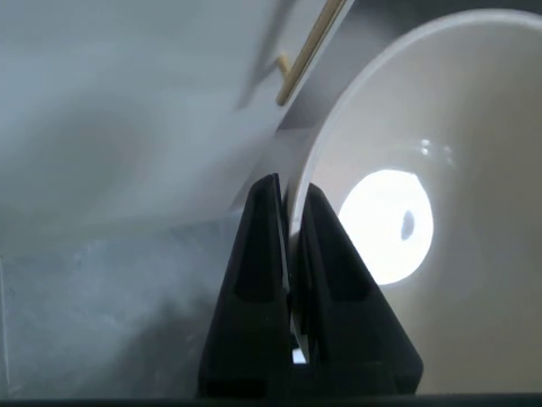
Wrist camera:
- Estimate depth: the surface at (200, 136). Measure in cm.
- 38.2 cm.
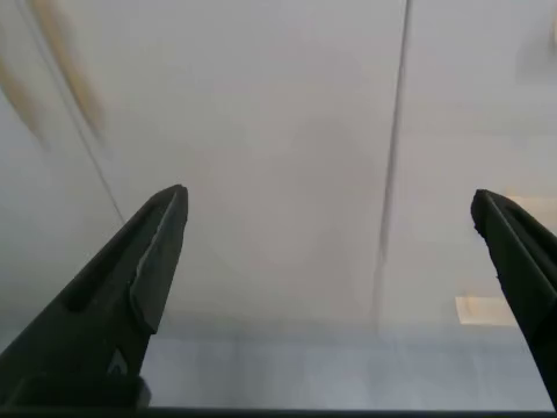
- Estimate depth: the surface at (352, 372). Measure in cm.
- 74.3 cm.
